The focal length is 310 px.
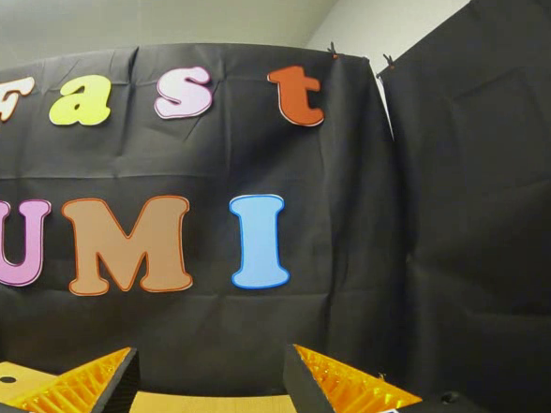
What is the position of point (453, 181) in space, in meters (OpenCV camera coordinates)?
(0.525, -0.096, 0.795)

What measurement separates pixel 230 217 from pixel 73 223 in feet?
1.55

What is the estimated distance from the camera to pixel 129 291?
2.451 ft

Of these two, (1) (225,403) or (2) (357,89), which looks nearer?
(1) (225,403)

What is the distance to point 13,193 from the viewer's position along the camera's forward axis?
0.75m

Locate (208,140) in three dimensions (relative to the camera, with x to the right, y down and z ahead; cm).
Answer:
(-20.1, -23.9, 94.0)

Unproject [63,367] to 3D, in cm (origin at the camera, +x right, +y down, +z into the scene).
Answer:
(-61.0, 54.6, 63.6)

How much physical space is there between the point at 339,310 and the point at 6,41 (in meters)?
3.02

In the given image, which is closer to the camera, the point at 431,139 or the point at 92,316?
the point at 92,316

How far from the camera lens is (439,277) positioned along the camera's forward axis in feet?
2.57

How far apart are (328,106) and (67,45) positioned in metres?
2.29

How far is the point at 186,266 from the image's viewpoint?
79.8 centimetres

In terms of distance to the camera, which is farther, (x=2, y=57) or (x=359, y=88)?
(x=2, y=57)

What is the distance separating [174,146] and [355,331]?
832mm

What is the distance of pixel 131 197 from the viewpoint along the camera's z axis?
32.71 inches

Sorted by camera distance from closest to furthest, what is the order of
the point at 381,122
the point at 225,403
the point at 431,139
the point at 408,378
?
the point at 225,403 → the point at 408,378 → the point at 431,139 → the point at 381,122

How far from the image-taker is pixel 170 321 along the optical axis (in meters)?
0.74

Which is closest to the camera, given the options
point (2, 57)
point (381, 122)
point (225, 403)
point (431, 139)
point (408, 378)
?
point (225, 403)

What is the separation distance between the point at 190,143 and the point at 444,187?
0.79 meters

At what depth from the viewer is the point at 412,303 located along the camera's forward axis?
33.26 inches

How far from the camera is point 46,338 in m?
0.65

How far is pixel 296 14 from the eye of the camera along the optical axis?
2.04m

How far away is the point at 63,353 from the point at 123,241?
448 millimetres
